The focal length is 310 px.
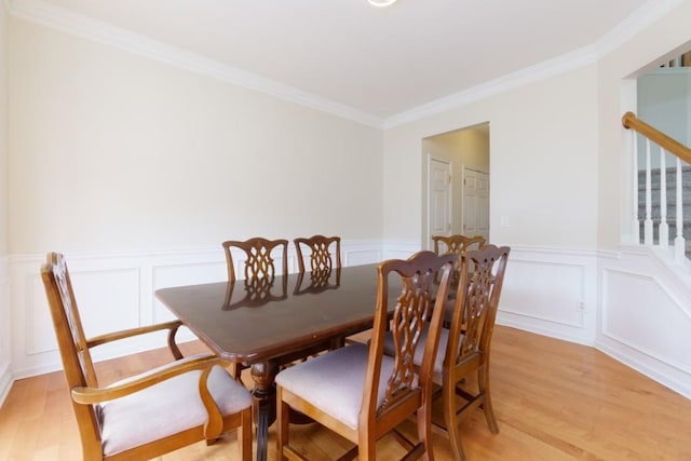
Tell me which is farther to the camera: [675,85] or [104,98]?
[675,85]

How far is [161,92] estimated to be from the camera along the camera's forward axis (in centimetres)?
274

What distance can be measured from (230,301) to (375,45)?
2422 millimetres

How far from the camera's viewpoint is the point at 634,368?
2.36m

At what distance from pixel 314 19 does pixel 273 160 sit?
1.47m

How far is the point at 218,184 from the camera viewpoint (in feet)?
10.1

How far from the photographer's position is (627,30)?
2.45m

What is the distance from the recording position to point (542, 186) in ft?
10.2

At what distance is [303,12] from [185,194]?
1815mm

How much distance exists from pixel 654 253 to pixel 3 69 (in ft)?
15.1

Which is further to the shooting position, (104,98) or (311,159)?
(311,159)

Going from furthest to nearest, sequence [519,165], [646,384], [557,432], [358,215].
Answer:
[358,215] > [519,165] > [646,384] > [557,432]

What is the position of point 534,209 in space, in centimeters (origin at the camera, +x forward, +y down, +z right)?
(317, -21, 191)

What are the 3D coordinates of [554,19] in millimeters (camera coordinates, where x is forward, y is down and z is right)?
(2391, -1603, 1590)

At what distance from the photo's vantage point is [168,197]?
279 centimetres

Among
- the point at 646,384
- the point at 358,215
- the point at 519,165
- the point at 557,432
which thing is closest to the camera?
the point at 557,432

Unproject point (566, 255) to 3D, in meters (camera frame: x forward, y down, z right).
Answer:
(2.97, 0.24, 2.09)

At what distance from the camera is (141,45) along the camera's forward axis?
2611mm

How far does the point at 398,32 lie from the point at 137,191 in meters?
2.52

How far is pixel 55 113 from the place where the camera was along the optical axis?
2305 millimetres

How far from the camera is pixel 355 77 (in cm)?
330

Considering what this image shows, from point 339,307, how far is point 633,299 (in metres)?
2.49
